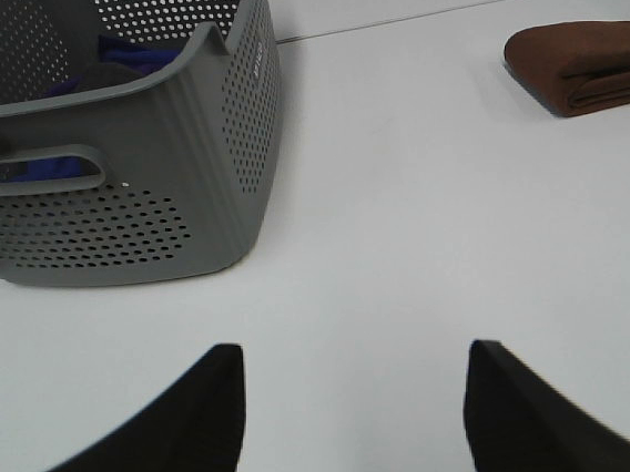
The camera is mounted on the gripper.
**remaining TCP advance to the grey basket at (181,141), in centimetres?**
24.8

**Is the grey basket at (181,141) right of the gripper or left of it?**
left

